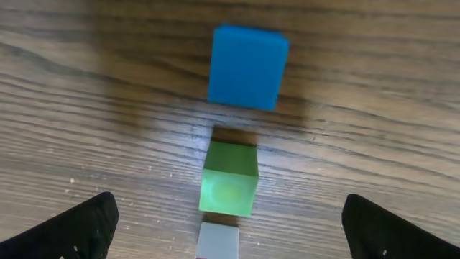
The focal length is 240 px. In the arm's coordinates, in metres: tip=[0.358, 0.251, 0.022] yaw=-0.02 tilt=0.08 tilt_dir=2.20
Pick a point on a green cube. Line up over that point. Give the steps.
Green cube: pixel (231, 170)
Where the gripper would land: (231, 189)
Gap right in the picture ~ 0.000 m
Gap up in the picture ~ 0.009 m
Picture right, in the arm's axes = (cos(yaw), sin(yaw)) = (cos(-0.02), sin(-0.02)) = (1.000, -0.020)
Picture up, in the arm's axes = (-sin(yaw), cos(yaw)) = (0.020, 1.000)
Move = gap right * picture right + gap up * picture up = 0.000 * (1.000, -0.020) + 0.009 * (0.020, 1.000) = (0.000, 0.009) m
New position = tip + move = (0.358, 0.251) + (0.000, 0.009) = (0.358, 0.260) m
Distance to move = sqrt(0.000**2 + 0.009**2) = 0.009 m
Lined up before the move (within 0.02 m)? 0.009 < 0.02, so yes
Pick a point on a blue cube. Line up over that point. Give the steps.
Blue cube: pixel (249, 50)
Where the gripper would land: (231, 189)
Gap right in the picture ~ 0.006 m
Gap up in the picture ~ 0.061 m
Picture right, in the arm's axes = (cos(yaw), sin(yaw)) = (cos(-0.02), sin(-0.02)) = (1.000, -0.020)
Picture up, in the arm's axes = (-sin(yaw), cos(yaw)) = (0.020, 1.000)
Move = gap right * picture right + gap up * picture up = 0.006 * (1.000, -0.020) + 0.061 * (0.020, 1.000) = (0.007, 0.061) m
New position = tip + move = (0.358, 0.251) + (0.007, 0.061) = (0.365, 0.312) m
Distance to move = sqrt(0.007**2 + 0.061**2) = 0.061 m
Lined up before the move (within 0.02 m)? 0.061 >= 0.02, so no
